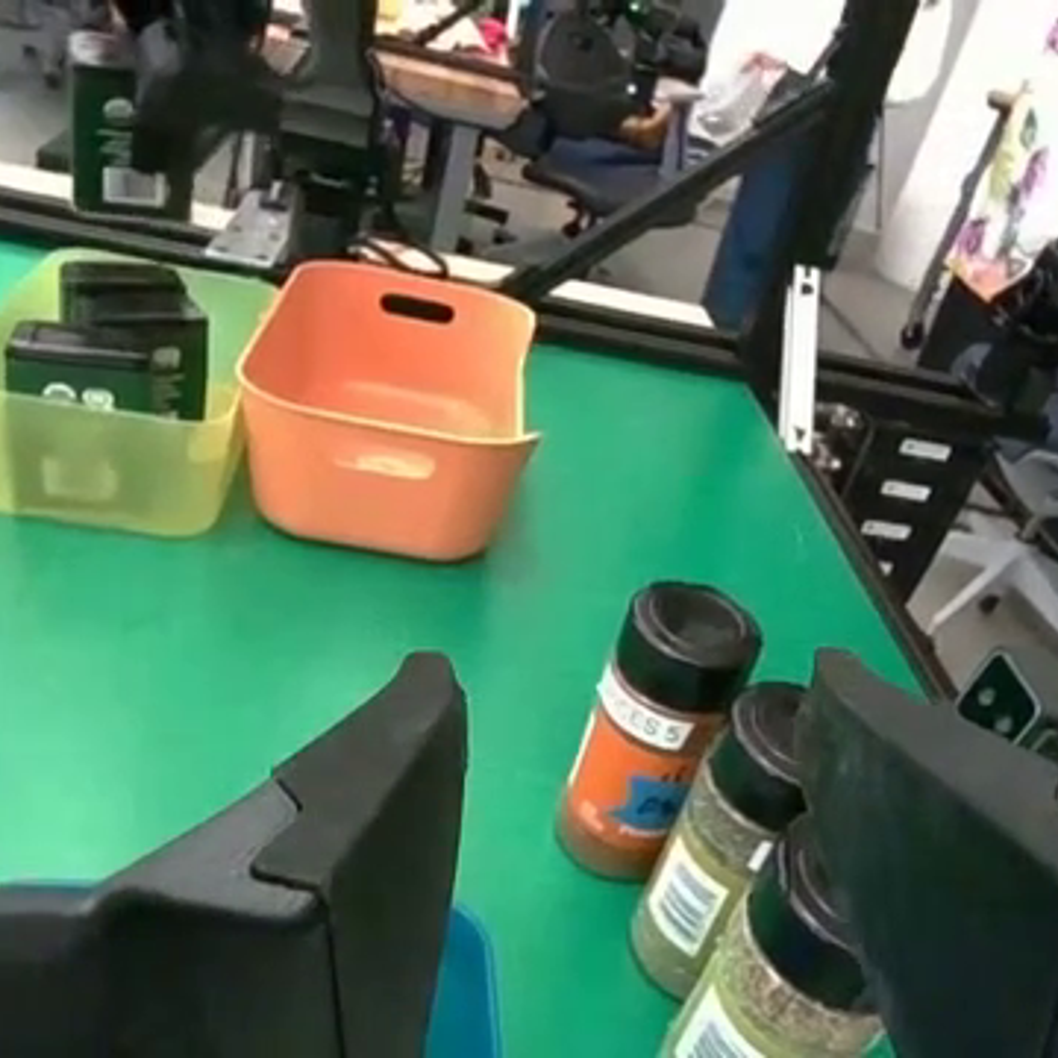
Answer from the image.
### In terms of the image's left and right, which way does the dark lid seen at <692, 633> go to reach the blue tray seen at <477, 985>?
Left.

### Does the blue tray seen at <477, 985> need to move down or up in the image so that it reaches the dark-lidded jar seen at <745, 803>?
Up.

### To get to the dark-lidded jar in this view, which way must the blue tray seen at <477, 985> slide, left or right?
Right.

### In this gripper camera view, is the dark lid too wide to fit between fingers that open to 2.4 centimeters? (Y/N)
Y.

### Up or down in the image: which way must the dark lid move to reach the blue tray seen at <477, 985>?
Down.

